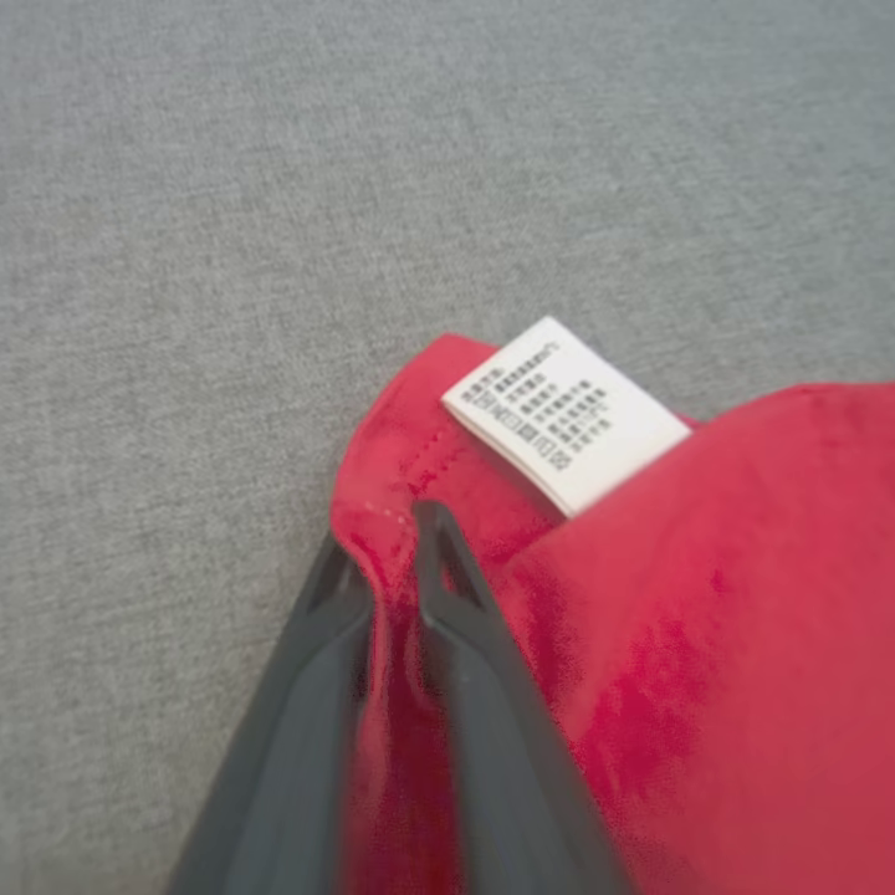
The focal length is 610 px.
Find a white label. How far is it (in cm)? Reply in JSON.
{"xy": [563, 414], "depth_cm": 10.4}
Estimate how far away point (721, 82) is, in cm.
15.5
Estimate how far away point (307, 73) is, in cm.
14.4
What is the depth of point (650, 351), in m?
0.119
